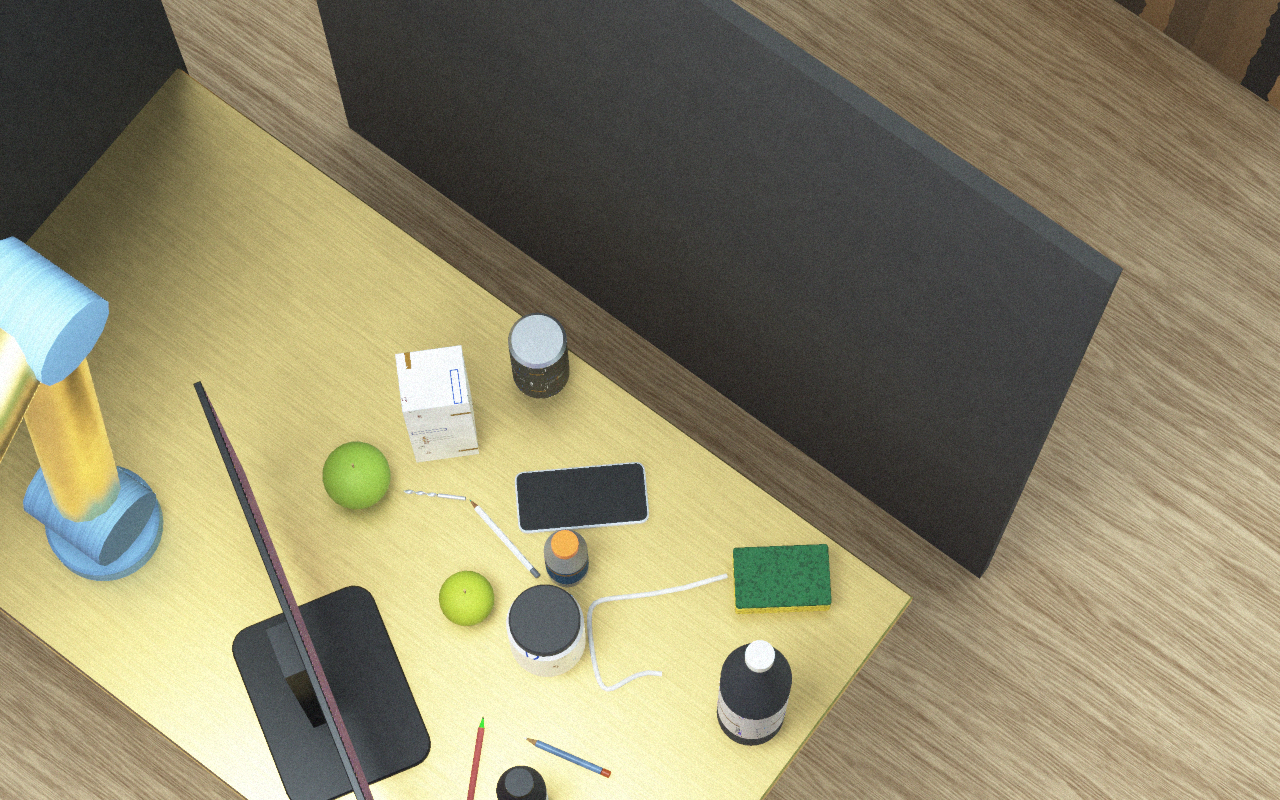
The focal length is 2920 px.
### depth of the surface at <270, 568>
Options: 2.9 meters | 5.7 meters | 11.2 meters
2.9 meters

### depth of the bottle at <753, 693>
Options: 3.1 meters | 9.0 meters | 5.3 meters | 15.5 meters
3.1 meters

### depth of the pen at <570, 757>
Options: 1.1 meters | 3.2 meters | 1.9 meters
3.2 meters

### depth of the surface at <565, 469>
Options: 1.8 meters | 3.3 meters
3.3 meters

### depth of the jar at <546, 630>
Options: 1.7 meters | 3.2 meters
3.2 meters

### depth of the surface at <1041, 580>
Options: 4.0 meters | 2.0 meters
4.0 meters

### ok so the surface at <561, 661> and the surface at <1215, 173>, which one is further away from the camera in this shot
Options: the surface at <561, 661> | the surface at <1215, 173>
the surface at <1215, 173>

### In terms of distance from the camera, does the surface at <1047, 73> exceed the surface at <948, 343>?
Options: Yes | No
Yes

